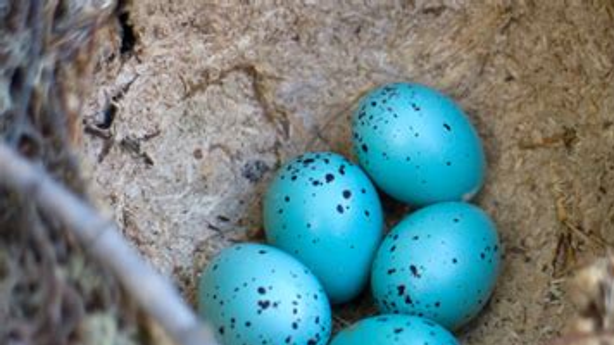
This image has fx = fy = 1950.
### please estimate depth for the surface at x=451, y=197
About 13.1 inches

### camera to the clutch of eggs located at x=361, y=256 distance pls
About 12.9 inches

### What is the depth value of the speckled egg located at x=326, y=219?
About 12.7 inches

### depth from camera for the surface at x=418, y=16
About 13.6 inches

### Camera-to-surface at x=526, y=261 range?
About 13.2 inches

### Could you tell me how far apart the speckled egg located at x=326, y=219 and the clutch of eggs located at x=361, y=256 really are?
About 0.4 inches

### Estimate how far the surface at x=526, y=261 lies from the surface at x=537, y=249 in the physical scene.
About 0.1 inches

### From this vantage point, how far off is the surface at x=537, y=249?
About 13.2 inches

